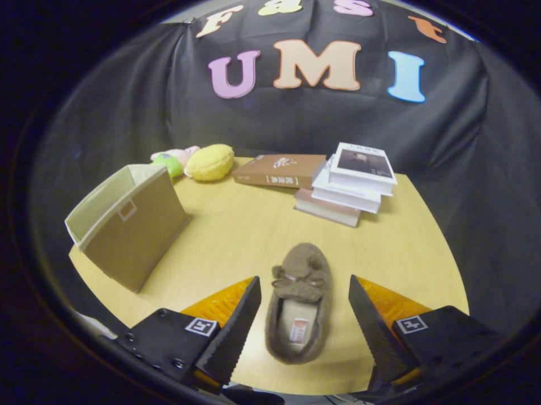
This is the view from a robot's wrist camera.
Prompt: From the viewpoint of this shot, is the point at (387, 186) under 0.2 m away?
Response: no

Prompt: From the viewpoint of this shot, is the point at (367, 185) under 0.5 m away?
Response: yes

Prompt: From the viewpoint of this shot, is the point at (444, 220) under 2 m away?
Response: yes

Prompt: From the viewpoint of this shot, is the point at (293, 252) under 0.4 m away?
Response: yes

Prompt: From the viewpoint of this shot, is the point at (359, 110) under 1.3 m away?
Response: yes

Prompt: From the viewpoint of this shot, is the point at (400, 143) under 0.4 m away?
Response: no

